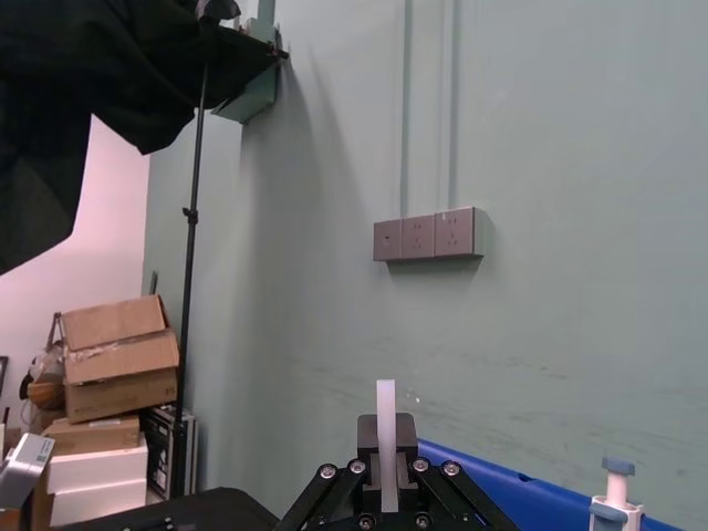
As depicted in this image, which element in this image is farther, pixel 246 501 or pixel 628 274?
pixel 246 501

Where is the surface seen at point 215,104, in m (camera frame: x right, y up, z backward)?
(-0.418, 0.490, -1.264)

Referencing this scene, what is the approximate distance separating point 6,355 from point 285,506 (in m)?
1.839

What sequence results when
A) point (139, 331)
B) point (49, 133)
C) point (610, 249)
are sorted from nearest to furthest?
point (610, 249), point (49, 133), point (139, 331)

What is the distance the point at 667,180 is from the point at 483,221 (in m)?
0.288

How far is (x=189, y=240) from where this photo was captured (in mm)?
1210

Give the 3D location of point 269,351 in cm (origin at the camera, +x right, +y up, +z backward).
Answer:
(-28.1, -24.8, -137.3)

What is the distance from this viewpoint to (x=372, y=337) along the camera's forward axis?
101.8 centimetres

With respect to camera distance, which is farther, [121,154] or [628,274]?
[121,154]

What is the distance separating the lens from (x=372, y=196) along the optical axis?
1.046 meters

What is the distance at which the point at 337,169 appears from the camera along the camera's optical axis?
1.152 m

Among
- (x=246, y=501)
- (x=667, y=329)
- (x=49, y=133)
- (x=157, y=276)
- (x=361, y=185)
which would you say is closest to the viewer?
(x=667, y=329)

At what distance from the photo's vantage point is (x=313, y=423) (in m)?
1.171

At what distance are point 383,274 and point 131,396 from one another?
132.8 cm

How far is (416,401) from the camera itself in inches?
35.69

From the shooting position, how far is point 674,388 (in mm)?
573

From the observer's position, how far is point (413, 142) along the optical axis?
95.3cm

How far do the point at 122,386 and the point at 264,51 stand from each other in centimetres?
136.8

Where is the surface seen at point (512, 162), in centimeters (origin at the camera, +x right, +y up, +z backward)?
(27.3, 19.6, -77.0)

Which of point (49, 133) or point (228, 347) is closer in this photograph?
point (49, 133)

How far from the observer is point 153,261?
7.833 feet

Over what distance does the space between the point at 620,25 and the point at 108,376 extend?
1856mm

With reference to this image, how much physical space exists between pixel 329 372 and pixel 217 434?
764 mm
